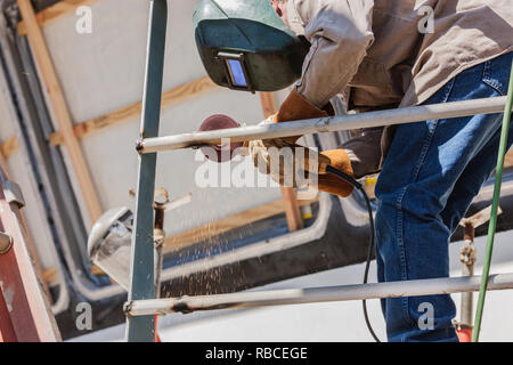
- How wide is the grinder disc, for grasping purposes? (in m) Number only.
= 0.12
